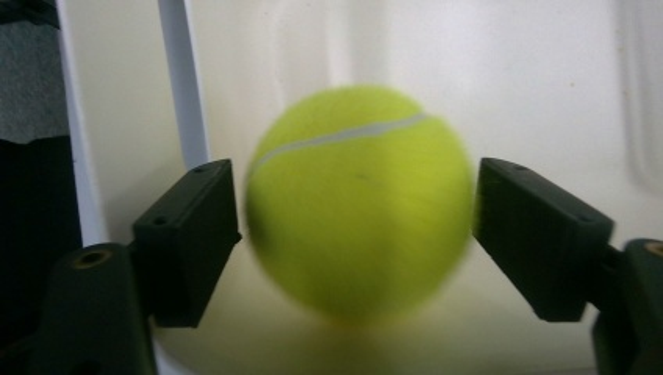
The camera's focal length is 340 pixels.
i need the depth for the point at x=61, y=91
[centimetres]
88 cm
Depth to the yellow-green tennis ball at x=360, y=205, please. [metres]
0.10 m
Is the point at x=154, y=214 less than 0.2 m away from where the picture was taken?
Yes
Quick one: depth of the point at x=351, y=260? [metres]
0.10 m
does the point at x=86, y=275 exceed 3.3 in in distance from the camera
No
